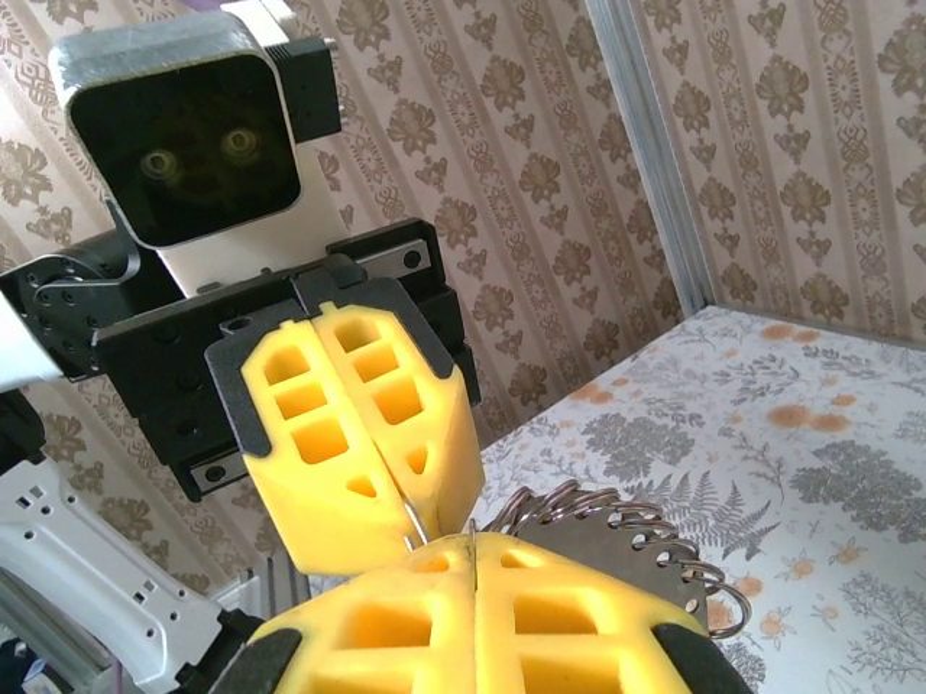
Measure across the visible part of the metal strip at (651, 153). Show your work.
Physical size ≈ 5.2 cm
Endpoints: (637, 158), (672, 148)
Size in pixels = √((672 − 637)² + (158 − 148)²) = 36 px
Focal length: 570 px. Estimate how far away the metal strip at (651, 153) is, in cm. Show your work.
Distance = focal length × physical size / size in pixels = 570 × 5.2 / 36 = 82.3 cm
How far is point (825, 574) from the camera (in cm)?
43.7
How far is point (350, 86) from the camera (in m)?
0.693
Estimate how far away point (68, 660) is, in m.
0.616
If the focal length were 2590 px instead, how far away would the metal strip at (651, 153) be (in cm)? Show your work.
Distance = focal length × physical size / size in pixels = 2590 × 5.2 / 36 = 374.1 cm
